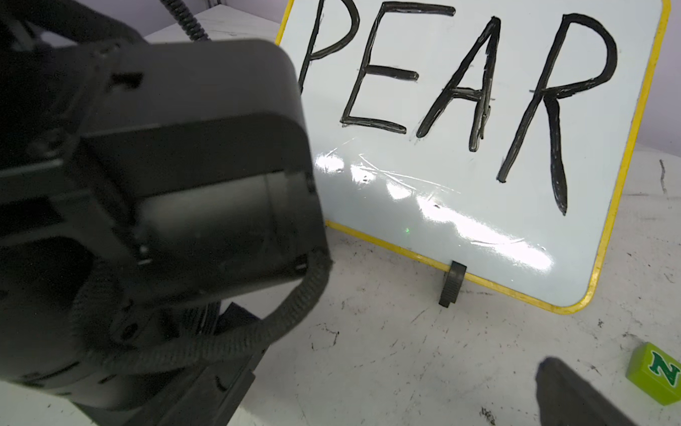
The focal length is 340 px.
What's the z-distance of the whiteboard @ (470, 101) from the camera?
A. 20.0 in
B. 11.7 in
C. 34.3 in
B. 11.7 in
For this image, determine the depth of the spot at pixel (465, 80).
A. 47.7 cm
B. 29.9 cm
B. 29.9 cm
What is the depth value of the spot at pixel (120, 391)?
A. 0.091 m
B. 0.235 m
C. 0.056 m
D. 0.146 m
D. 0.146 m
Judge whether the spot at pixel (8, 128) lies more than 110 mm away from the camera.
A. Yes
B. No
B. No
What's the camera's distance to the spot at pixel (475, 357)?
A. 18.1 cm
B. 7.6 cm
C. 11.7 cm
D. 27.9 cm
D. 27.9 cm
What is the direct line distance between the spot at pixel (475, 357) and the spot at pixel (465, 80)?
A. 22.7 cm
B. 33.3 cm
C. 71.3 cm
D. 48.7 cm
A. 22.7 cm
